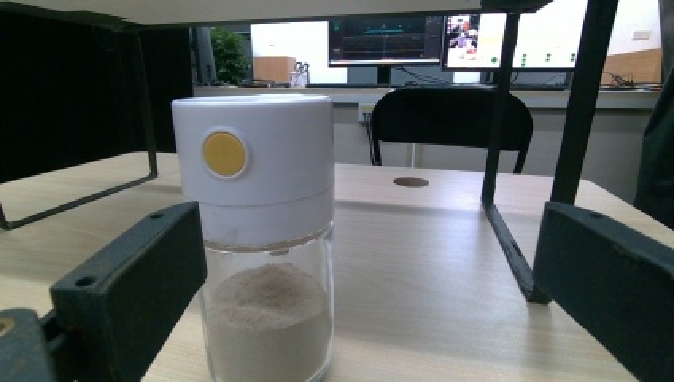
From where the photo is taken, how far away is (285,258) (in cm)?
13.6

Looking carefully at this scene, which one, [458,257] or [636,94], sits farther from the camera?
[636,94]

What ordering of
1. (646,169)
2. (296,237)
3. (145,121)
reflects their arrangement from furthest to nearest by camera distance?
(646,169)
(145,121)
(296,237)

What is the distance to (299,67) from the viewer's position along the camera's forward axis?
1.991 meters

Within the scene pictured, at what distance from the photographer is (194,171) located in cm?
12.5

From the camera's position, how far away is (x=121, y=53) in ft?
4.577

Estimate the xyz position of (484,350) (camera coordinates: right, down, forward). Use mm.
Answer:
(84, 91, 195)

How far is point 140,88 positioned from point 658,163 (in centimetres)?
145.1

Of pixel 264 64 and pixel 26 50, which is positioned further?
pixel 264 64

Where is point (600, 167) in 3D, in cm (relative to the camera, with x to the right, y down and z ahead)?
(111.9, -9.9, 144.8)

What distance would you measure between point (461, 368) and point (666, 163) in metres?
1.345

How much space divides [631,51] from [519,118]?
125.57 inches

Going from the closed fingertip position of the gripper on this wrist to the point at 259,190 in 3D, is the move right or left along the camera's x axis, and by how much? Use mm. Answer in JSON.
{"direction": "left", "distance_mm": 36}

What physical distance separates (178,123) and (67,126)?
5.163 ft

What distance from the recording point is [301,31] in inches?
159.70

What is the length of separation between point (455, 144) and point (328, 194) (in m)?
0.956

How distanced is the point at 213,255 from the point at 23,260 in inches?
10.46

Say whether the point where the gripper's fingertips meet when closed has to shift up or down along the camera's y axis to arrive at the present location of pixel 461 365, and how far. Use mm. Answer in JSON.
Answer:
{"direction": "down", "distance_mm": 85}

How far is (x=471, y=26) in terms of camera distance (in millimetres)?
1660

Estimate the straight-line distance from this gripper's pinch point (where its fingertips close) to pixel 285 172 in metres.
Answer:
0.032

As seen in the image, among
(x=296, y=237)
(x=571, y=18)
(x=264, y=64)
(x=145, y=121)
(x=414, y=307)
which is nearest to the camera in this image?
(x=296, y=237)

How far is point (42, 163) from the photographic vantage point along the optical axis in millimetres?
1257

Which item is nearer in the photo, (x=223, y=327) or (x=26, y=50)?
(x=223, y=327)

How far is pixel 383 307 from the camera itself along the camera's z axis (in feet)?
0.761

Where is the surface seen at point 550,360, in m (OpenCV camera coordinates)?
(0.119, 0.093, 0.189)

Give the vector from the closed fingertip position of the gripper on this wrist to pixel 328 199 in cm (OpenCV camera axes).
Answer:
(-1.2, -0.5, 2.9)

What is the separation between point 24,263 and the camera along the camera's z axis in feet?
0.934
